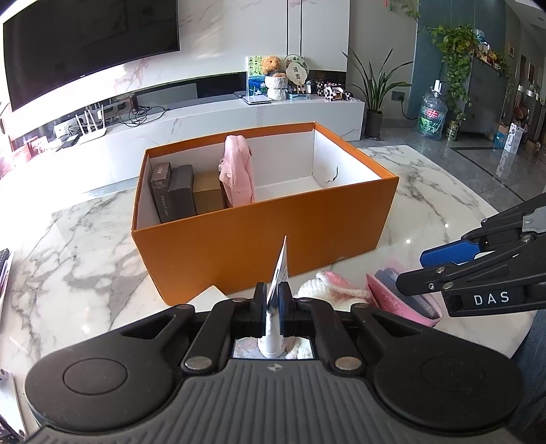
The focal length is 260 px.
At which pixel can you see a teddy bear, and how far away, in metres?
[272,67], 1.369 metres

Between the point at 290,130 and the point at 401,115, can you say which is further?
the point at 401,115

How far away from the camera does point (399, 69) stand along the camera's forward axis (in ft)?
5.673

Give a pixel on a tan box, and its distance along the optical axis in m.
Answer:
[208, 196], 0.366 m

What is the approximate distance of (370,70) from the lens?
1595 millimetres

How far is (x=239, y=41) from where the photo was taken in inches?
50.60

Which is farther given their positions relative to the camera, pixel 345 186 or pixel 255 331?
pixel 345 186

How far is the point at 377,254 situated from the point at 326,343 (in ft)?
1.009

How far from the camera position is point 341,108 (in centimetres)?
155.7

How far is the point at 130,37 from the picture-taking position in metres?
0.950

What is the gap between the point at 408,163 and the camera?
0.586 meters

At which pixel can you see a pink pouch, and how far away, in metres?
(236, 172), 0.344 metres

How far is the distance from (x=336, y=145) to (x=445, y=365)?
14.88 inches

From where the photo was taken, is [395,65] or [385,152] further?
[395,65]

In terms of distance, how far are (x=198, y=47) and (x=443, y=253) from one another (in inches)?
65.04

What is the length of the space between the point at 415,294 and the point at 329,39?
190.4cm

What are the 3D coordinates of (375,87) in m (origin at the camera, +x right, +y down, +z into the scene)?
(0.756, -1.038, 1.579)

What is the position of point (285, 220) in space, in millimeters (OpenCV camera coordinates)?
(11, -7, 253)

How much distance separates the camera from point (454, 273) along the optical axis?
0.398ft

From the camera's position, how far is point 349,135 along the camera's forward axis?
171.0cm
